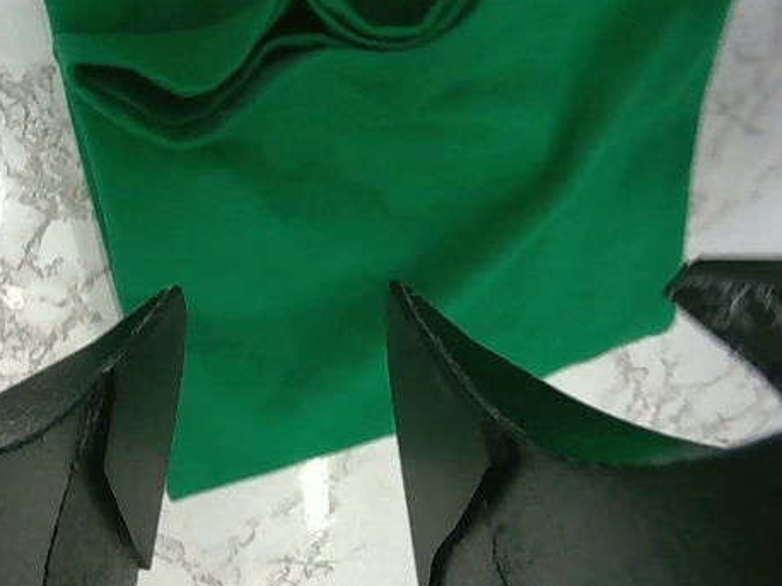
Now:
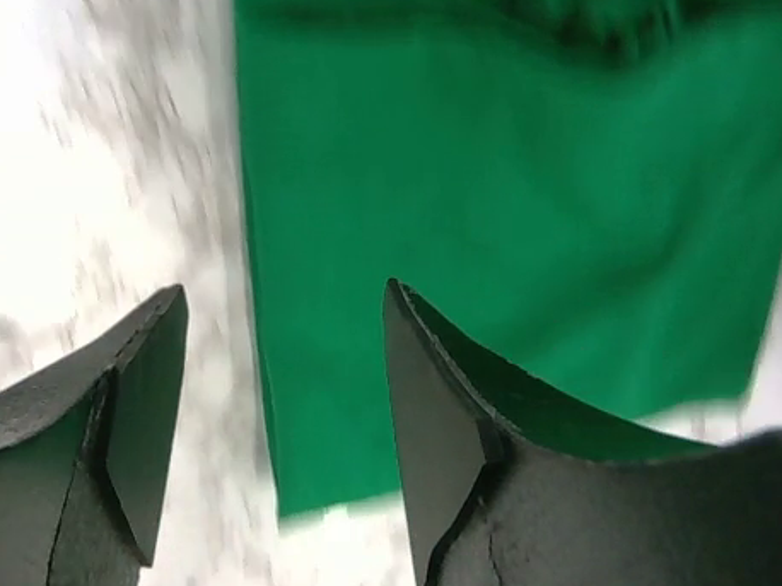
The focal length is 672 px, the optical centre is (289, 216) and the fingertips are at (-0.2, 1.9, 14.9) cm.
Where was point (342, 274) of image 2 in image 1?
[212, 242]
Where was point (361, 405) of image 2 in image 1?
[252, 381]
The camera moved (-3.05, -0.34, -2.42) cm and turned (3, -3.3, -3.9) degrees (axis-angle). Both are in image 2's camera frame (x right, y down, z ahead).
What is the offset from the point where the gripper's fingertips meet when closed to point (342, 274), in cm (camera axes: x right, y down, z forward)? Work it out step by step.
In image 1: (212, 242)
Lens distortion: small
With the camera's turn undone = (212, 242) rotated by (-3, 3.3, 3.9) degrees = (248, 273)
Parallax in x = 248 - 342 = -94 px
Pixels from centre = 248 - 289 = -41 px
Depth = (focal length × move right - pixels from centre × move ahead) / parallax = (672 × (-3.05) - (-41) × (-2.42)) / (-94) = (-2049.6 - 99.22) / (-94) = -2148.82 / (-94) = 22.9 cm
Right of the camera = (x - centre x) × depth / focal length = (342 - 289) × 22.9 / 672 = 1.8 cm
Down from the camera = (y - centre y) × depth / focal length = (274 - 216) × 22.9 / 672 = 2.0 cm
From the fingertips = (right, down, depth) - fingertips = (1.8, 2.0, 22.9) - (-0.2, 1.9, 14.9) = (2.0, 0.1, 8.0) cm
Would closing now pinch that exact spot? no
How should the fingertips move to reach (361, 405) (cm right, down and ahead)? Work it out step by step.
In image 1: (252, 381)
Lens distortion: small
With the camera's turn undone = (252, 381) rotated by (-3, 3.3, 3.9) degrees = (278, 417)
Parallax in x = 278 - 361 = -83 px
Pixels from centre = 278 - 289 = -11 px
Depth = (focal length × move right - pixels from centre × move ahead) / parallax = (672 × (-3.05) - (-11) × (-2.42)) / (-83) = (-2049.6 - 26.62) / (-83) = -2076.22 / (-83) = 25.0 cm
Right of the camera = (x - centre x) × depth / focal length = (361 - 289) × 25.0 / 672 = 2.7 cm
Down from the camera = (y - centre y) × depth / focal length = (405 - 216) × 25.0 / 672 = 7.0 cm
From the fingertips = (right, down, depth) - fingertips = (2.7, 7.0, 25.0) - (-0.2, 1.9, 14.9) = (2.9, 5.1, 10.1) cm
Would closing now pinch that exact spot? no
